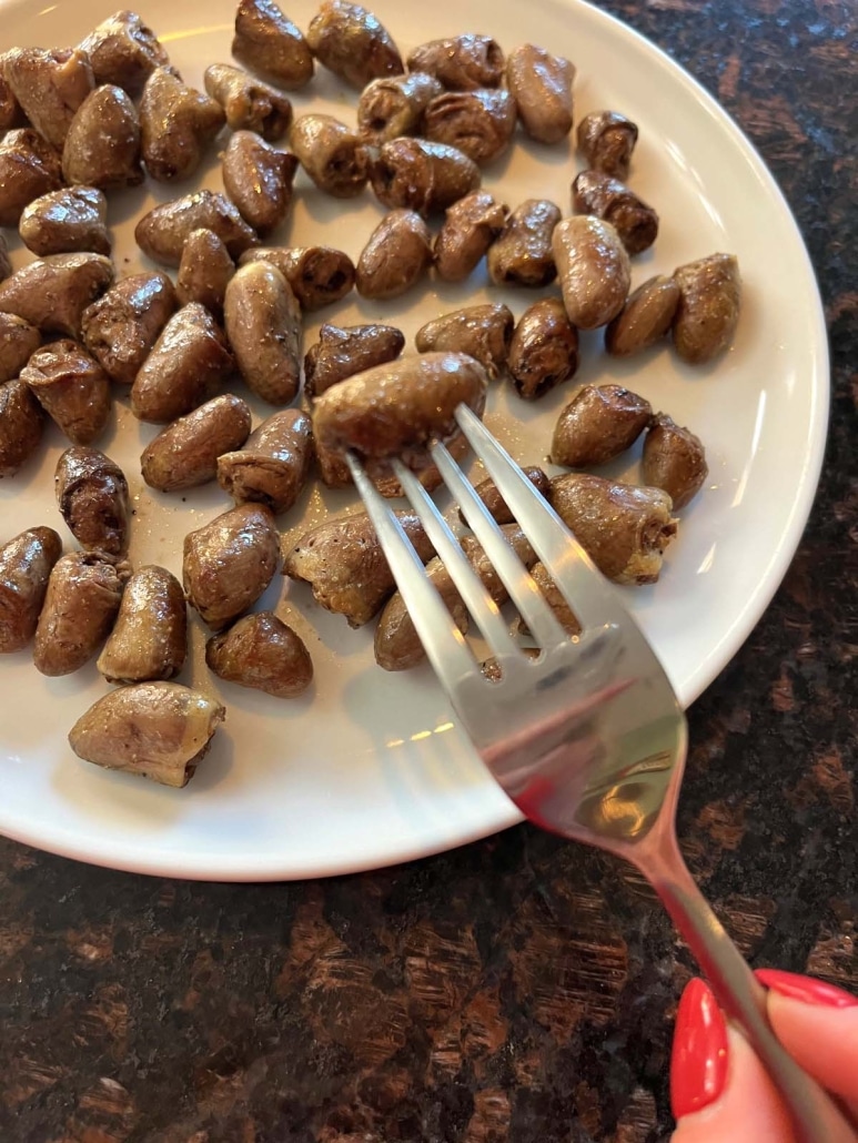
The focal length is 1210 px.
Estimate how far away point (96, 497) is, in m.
0.212
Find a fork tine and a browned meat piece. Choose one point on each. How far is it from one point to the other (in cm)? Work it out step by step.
Fork tine: pixel (414, 585), depth ≈ 16.9 cm
Browned meat piece: pixel (399, 410), depth ≈ 17.3 cm
Difference across the image ≈ 2.5 cm
Depth difference = 17.3 - 16.9 = 0.4 cm
Distance = √(difference across the image² + depth difference²) = √(2.5² + 0.4²) = 2.5 cm
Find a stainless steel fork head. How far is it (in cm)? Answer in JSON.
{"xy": [558, 698], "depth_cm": 16.4}
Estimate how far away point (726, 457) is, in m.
0.224
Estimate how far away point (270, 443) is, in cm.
21.5
